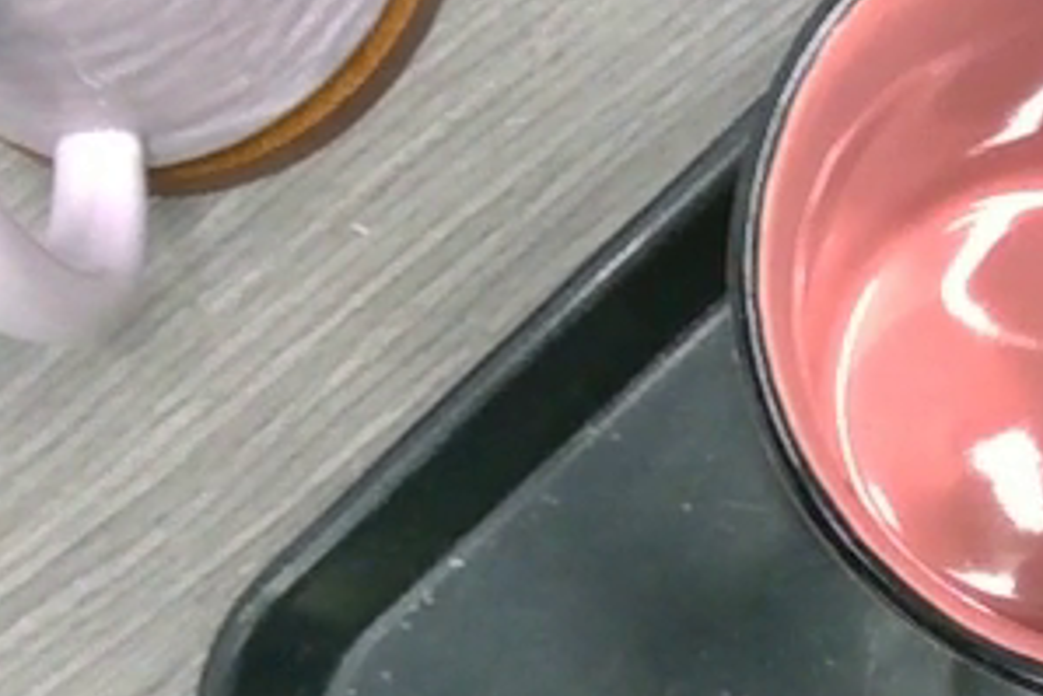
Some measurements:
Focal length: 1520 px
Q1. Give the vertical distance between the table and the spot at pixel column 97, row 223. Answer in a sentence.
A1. Its height is 3.9 centimeters.

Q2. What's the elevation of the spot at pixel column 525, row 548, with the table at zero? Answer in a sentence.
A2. It's 0.0 centimeters up.

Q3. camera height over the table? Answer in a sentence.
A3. It's 26.6 centimeters up.

